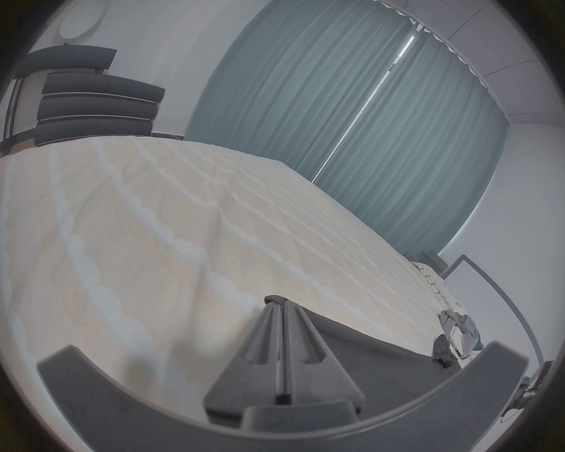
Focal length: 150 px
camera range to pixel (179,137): 1536 mm
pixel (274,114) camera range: 1278 mm
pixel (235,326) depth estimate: 98 mm
